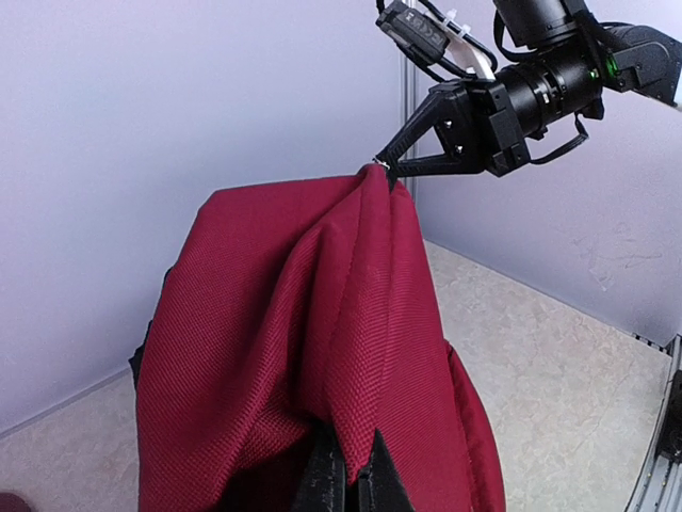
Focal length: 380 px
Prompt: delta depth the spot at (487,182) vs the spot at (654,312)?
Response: Approximately 21.9 centimetres.

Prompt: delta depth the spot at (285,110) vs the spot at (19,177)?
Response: Approximately 26.9 centimetres.

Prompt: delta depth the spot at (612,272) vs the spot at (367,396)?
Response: Approximately 55.1 centimetres.

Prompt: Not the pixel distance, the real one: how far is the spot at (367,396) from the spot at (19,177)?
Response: Approximately 55.1 centimetres.

